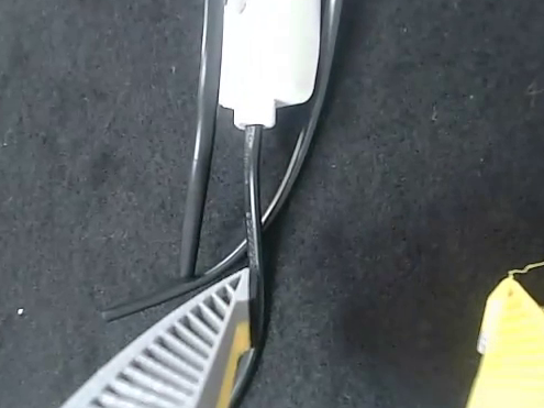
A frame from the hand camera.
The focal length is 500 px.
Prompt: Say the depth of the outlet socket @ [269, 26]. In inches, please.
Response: 5.3in.

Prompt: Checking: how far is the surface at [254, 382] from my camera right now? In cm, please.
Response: 14.8cm.

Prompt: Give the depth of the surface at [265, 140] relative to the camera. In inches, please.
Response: 6.1in.

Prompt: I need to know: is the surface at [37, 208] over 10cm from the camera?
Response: Yes.

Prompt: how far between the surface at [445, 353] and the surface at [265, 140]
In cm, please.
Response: 7.9cm.

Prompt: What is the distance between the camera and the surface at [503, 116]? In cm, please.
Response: 13.0cm.

